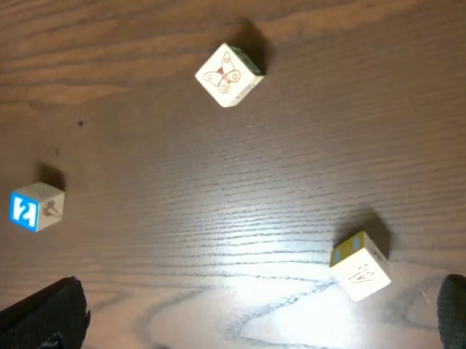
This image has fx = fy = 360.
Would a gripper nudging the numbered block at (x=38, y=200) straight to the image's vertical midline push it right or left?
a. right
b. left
a
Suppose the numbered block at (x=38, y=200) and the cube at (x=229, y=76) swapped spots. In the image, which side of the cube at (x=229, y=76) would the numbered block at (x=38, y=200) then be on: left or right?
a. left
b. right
b
